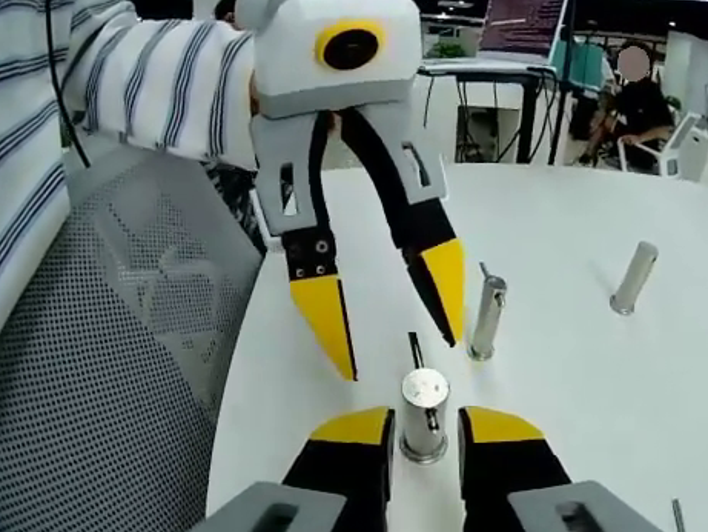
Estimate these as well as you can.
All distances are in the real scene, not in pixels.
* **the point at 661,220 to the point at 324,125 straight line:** 20 inches
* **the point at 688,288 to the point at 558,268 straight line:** 7 inches
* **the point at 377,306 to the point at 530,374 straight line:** 5 inches
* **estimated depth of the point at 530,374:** 7 inches
